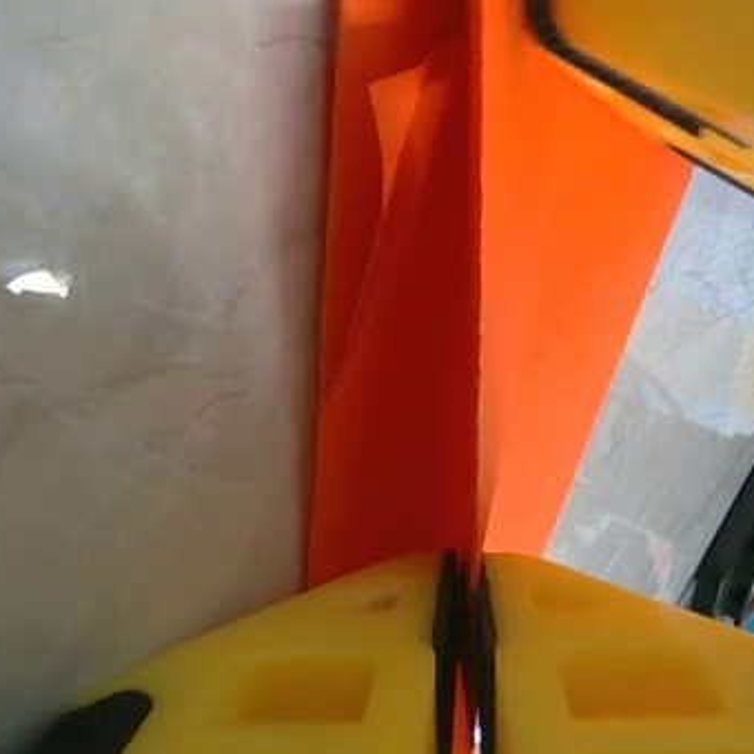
End effector frame, image vertical: up or down toward the paper plane at (402, 287)? Up.
how far is the paper plane at (402, 287) off the gripper centerline, left or right (meters)? Left: 0.006 m.
